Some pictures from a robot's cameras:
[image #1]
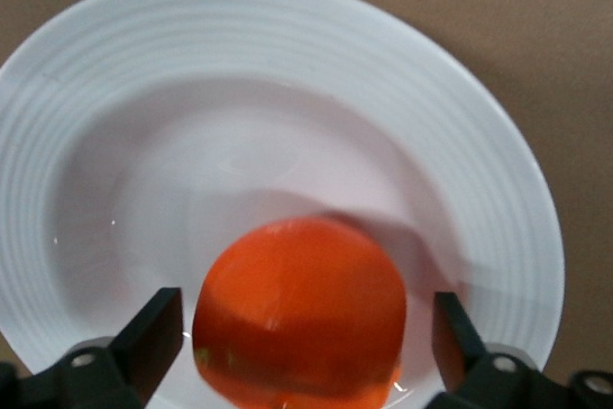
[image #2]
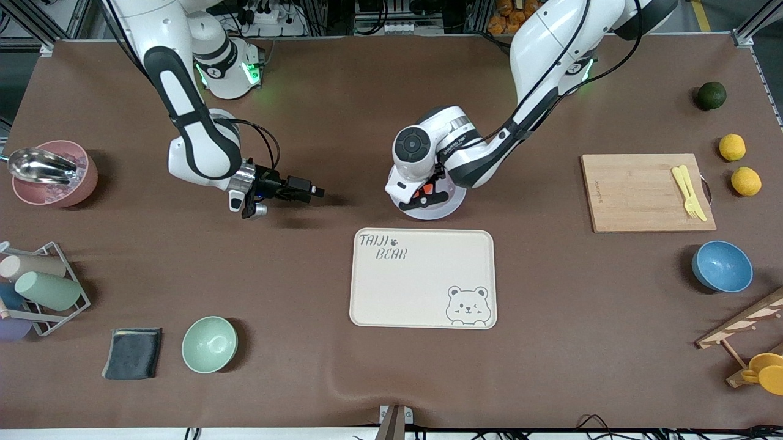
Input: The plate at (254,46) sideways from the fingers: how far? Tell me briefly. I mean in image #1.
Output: Estimate: 1.4 cm to the left.
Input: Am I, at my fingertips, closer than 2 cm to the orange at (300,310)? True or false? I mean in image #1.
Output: False.
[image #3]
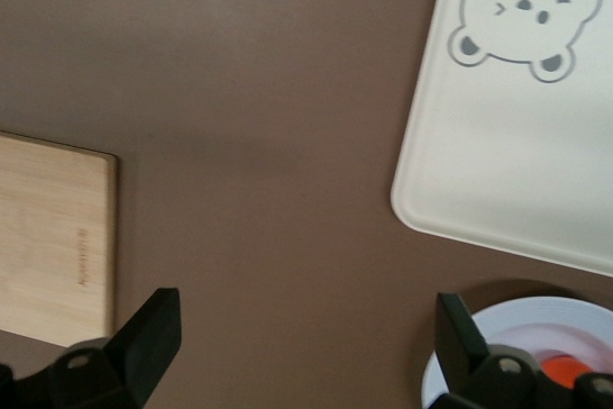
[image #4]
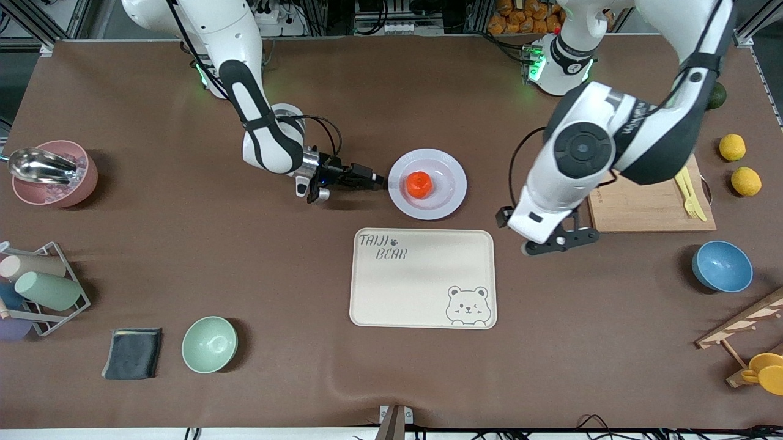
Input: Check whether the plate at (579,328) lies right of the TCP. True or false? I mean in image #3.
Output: True.
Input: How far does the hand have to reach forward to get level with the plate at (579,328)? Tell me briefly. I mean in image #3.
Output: 21.5 cm or so.
